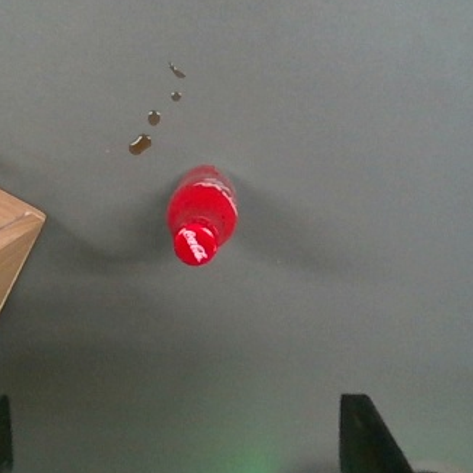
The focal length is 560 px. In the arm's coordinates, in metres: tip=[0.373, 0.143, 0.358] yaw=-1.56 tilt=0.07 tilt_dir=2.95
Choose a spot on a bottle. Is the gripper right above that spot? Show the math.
Bottle: pixel (203, 214)
Where the gripper would land: (193, 241)
Gap right in the picture ≈ 0.006 m
Gap up in the picture ≈ 0.008 m
Picture right, in the arm's axes = (cos(yaw), sin(yaw)) = (cos(-1.56), sin(-1.56)) = (0.011, -1.000)
Picture up, in the arm's axes = (-sin(yaw), cos(yaw)) = (1.000, 0.011)
Move = gap right × picture right + gap up × picture up = 0.006 × (0.011, -1.000) + 0.008 × (1.000, 0.011) = (0.008, -0.006) m
Goal = tip + move = (0.373, 0.143) + (0.008, -0.006) = (0.381, 0.137) m
Length of the move = √(0.008² + (-0.006)²) = 0.010 m
Lined up (within 0.02 m)? 0.010 < 0.02, so yes
